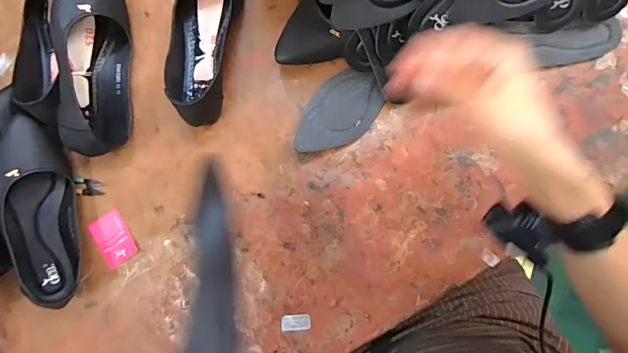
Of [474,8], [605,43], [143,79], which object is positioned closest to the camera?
[474,8]

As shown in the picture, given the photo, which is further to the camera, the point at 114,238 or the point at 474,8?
the point at 114,238

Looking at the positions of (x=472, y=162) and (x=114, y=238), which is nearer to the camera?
(x=472, y=162)

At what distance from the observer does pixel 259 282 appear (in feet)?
1.604

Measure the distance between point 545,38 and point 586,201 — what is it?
263 mm

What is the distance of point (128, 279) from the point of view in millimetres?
518

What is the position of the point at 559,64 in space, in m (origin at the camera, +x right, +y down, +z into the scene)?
(0.307, -0.140, 0.443)

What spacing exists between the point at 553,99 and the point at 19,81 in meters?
0.710

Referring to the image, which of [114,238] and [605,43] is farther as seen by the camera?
[114,238]

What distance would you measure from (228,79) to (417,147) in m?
0.279

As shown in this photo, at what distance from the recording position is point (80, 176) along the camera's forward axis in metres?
0.530

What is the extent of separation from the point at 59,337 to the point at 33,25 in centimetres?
46.2

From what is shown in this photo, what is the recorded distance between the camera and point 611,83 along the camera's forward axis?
437 mm

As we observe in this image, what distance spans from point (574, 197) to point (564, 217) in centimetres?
2.3

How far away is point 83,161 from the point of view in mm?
534

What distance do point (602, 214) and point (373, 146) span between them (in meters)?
0.256

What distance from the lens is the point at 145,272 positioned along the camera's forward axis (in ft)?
1.681

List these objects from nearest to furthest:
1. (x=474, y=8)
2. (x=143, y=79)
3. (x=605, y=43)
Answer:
(x=474, y=8) < (x=605, y=43) < (x=143, y=79)

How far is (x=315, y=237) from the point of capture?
485 millimetres

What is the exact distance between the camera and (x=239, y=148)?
500mm

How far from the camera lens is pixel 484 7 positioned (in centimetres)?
37.9

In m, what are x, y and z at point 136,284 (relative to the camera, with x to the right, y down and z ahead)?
(-0.258, 0.156, 0.514)

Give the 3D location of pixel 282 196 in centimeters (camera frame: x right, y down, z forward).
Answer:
(-4.3, 2.8, 49.1)
